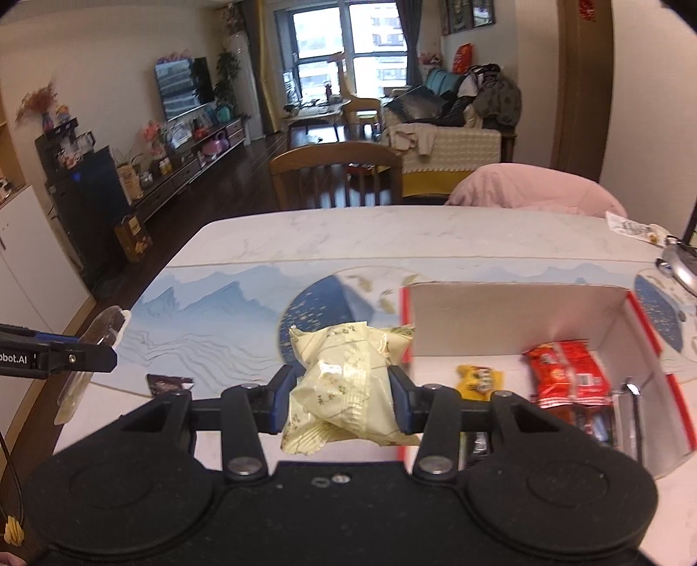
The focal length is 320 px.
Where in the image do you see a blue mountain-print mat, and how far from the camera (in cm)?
(209, 314), 47.3 cm

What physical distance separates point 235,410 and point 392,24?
5.135 m

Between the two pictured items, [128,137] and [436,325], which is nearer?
[436,325]

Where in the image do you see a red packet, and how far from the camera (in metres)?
[566,375], 0.267 metres

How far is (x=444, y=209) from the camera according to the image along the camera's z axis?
632mm

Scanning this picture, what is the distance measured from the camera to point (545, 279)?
447mm

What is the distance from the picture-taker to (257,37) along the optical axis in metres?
3.394

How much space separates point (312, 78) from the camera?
13.243 ft

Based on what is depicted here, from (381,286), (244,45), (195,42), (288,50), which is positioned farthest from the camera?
(288,50)

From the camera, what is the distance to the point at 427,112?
6.904 ft

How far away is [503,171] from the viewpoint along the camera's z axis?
742 millimetres

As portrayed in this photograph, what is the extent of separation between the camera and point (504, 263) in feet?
1.596

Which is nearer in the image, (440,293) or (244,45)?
(440,293)

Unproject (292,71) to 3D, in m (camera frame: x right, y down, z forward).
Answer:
(-0.745, -3.383, 3.985)

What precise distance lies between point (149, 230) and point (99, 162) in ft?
2.714

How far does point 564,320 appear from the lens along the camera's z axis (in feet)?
1.008

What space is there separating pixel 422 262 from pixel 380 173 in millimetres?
1725

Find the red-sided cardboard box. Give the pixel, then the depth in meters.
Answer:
(514, 314), 0.312 meters

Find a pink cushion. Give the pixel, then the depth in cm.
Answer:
[536, 187], 69.8 cm

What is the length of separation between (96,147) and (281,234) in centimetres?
255.6

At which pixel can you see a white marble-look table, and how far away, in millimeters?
[349, 231], 602 millimeters

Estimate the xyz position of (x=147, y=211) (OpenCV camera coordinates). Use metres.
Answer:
(-1.611, -0.705, 2.272)

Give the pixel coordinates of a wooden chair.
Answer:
(336,170)
